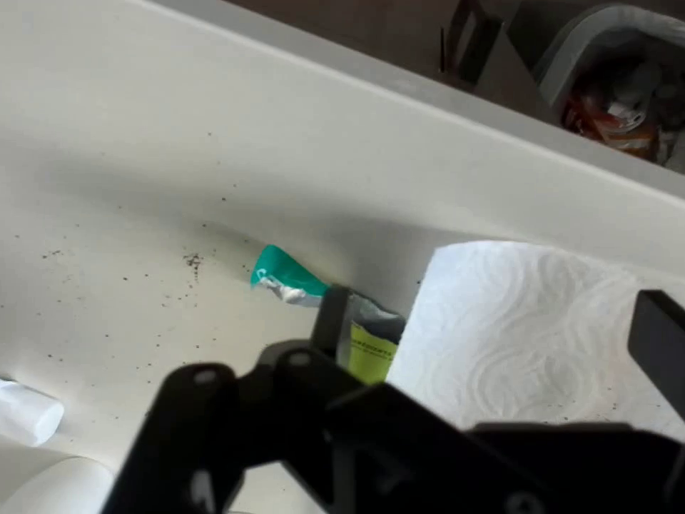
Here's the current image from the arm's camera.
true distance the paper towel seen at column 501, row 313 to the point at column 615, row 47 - 377 mm
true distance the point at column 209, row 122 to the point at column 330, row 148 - 48 mm
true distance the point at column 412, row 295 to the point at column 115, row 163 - 140 mm
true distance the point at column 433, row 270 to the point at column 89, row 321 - 184 mm
